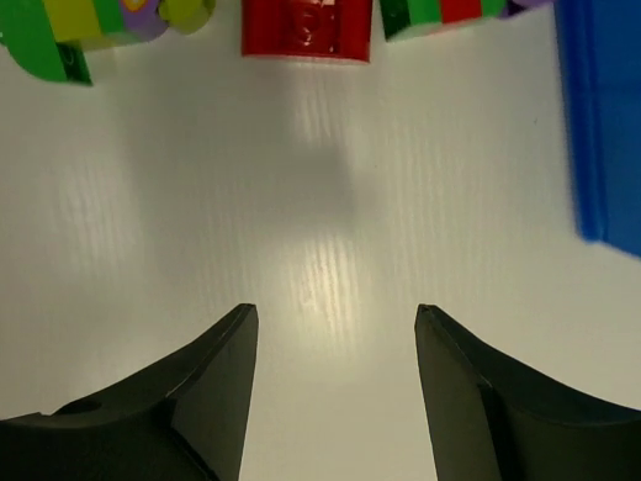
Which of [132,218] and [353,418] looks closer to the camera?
[132,218]

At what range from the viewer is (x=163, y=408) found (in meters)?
0.08

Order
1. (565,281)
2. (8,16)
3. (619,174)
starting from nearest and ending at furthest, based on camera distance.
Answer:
1. (8,16)
2. (619,174)
3. (565,281)

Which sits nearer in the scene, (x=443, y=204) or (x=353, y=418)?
(x=443, y=204)

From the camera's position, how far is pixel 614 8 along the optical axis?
0.691ft

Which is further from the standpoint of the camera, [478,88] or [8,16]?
[478,88]

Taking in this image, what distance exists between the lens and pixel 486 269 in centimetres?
27.9

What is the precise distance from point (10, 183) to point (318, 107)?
0.16 metres

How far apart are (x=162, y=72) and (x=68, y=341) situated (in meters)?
0.15

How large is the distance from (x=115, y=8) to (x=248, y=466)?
0.828 feet

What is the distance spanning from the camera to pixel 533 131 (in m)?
0.26

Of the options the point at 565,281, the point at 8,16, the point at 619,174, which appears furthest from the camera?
the point at 565,281

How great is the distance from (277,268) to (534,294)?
15.4 cm

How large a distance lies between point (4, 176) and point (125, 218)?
0.06m

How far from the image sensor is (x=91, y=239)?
9.98 inches

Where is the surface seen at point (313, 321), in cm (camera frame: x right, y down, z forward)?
(-0.4, 4.6, 27.5)

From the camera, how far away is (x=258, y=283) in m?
0.27

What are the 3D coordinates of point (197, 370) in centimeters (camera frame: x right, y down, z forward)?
(-2.4, 2.5, 9.5)

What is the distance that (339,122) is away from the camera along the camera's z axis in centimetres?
25.2

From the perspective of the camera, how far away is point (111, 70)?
0.24 metres

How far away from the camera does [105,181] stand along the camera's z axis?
24.8 cm

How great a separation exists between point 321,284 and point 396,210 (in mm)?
58

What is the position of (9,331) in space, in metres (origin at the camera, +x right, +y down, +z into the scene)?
(-0.164, 0.048, 0.260)
